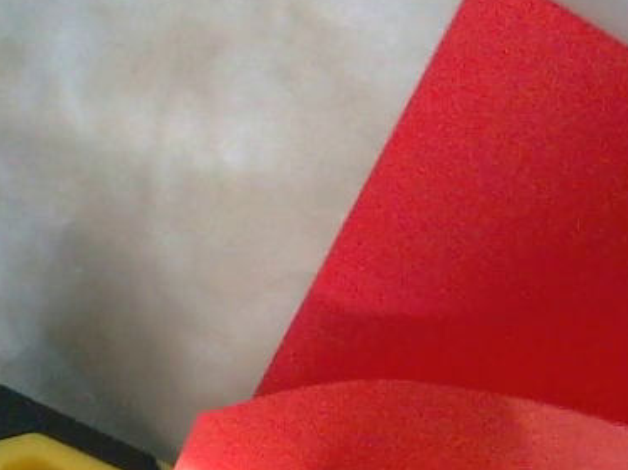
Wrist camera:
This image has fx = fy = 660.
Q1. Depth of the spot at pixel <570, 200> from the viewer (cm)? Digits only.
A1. 7.1

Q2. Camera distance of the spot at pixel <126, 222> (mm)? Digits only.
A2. 124

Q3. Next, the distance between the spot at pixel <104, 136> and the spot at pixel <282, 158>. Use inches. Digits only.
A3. 1.6

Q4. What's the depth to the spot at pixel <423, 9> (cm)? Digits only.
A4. 8.0

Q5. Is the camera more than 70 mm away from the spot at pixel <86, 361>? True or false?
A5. true

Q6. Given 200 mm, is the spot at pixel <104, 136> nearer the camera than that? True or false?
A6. true

